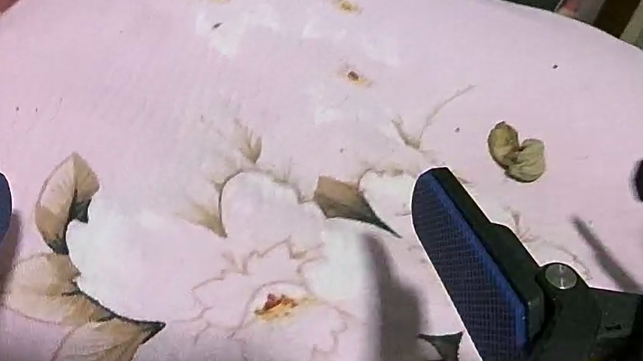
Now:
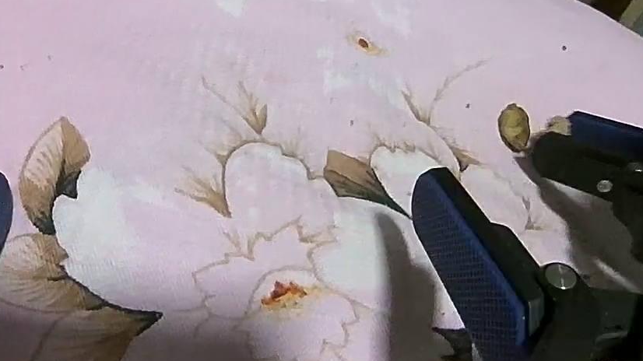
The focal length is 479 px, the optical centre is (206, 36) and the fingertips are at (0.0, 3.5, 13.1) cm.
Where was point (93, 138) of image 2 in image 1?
[101, 170]
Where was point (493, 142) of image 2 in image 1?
[483, 161]
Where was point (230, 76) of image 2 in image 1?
[227, 113]
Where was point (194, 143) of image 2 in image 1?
[193, 173]
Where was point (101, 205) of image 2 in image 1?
[109, 228]
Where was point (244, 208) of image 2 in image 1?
[239, 230]
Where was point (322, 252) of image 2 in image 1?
[311, 267]
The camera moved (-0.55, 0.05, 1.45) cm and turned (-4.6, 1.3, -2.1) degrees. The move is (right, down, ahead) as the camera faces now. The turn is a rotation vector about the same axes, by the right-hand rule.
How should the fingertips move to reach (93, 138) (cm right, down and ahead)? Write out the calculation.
In image 1: (101, 170)
Lens distortion: too large to triangulate
Depth by eye ≈ 12.7 cm
Right of the camera = (x - centre x) × depth / focal length = (93 - 206) × 12.7 / 479 = -3.0 cm
Down from the camera = (y - centre y) × depth / focal length = (138 - 36) × 12.7 / 479 = 2.7 cm
Offset = (right, down, depth) - fingertips = (-3.0, 2.7, 12.7) - (0.0, 3.5, 13.1) = (-3.0, -0.8, -0.4) cm
Between the fingers? maybe
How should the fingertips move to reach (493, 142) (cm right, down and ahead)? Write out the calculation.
In image 1: (483, 161)
Lens distortion: too large to triangulate
Depth by eye ≈ 16.7 cm
Right of the camera ≈ 11.7 cm
Down from the camera ≈ 4.4 cm
Offset = (right, down, depth) - fingertips = (11.7, 4.4, 16.7) - (0.0, 3.5, 13.1) = (11.7, 0.9, 3.6) cm
Between the fingers? no
